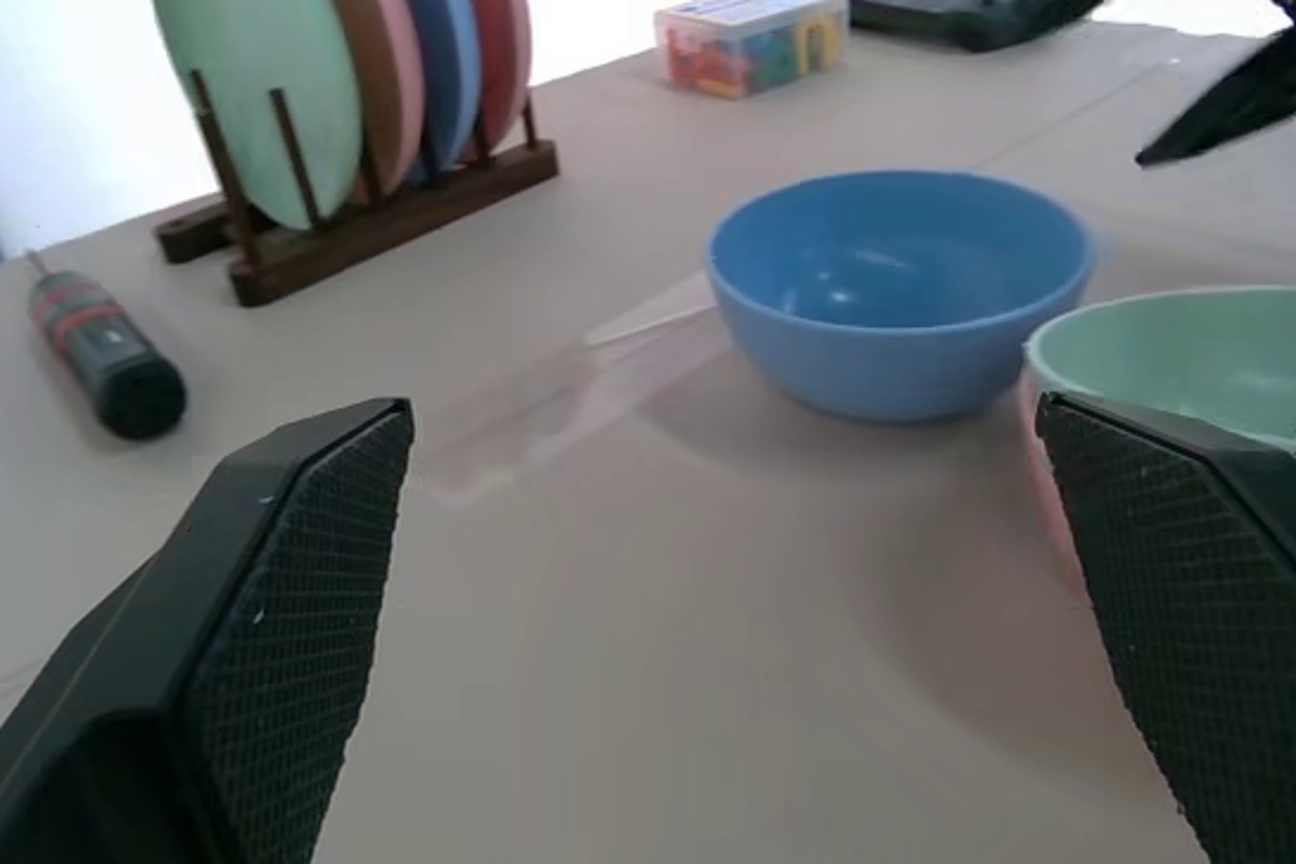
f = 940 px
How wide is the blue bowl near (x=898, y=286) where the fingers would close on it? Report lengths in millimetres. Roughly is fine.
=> 116
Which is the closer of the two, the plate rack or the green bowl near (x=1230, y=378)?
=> green bowl
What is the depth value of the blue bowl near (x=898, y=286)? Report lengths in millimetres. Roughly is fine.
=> 380
